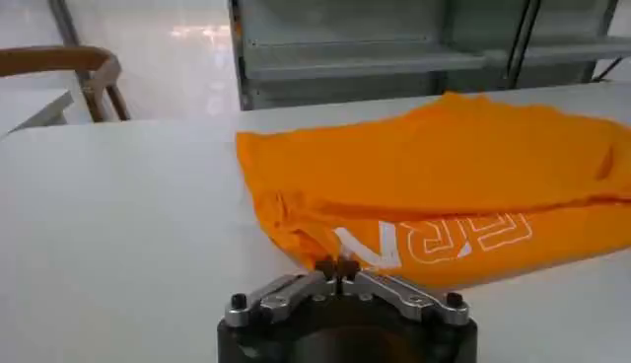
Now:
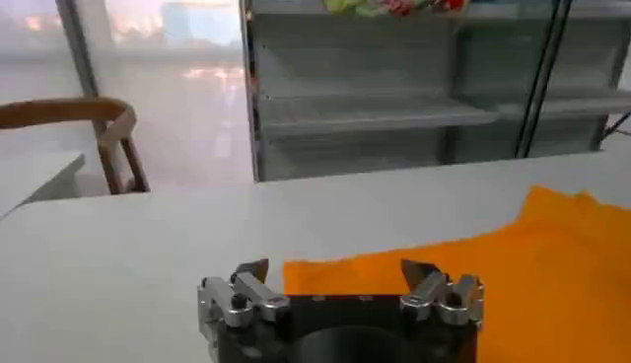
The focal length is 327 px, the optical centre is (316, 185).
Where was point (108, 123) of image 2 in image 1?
[92, 73]
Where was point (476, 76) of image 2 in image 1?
[465, 21]
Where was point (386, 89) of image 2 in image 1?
[375, 36]
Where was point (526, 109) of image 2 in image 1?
[511, 53]
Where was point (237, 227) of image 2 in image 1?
[218, 145]
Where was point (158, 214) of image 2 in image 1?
[144, 137]
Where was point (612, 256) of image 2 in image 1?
[557, 162]
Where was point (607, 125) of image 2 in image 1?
[595, 73]
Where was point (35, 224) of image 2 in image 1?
[28, 146]
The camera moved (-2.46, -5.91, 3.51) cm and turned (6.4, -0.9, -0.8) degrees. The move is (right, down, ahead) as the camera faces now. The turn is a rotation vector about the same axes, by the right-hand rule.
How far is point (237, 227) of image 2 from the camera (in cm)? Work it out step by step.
Same point in image 1: (218, 145)
Lens distortion: small
With the camera's turn undone = (218, 145) rotated by (-6.4, 0.9, 0.8) degrees = (225, 181)
Parallax in y = 181 - 227 = -46 px
Pixels from centre = 181 - 185 = -4 px
Depth = (focal length · move down - pixels from centre · move ahead) / parallax = (327 · (-5.91) - (-4) · 3.51) / (-46) = (-1932.57 - (-14.04)) / (-46) = -1918.53 / (-46) = 41.7 cm
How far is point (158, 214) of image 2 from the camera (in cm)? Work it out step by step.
Same point in image 1: (144, 137)
Lens distortion: small
With the camera's turn undone = (144, 137) rotated by (-6.4, 0.9, 0.8) degrees = (153, 172)
Parallax in y = 172 - 214 = -42 px
Pixels from centre = 172 - 185 = -13 px
Depth = (focal length · move down - pixels from centre · move ahead) / parallax = (327 · (-5.91) - (-13) · 3.51) / (-42) = (-1932.57 - (-45.63)) / (-42) = -1886.94 / (-42) = 44.9 cm
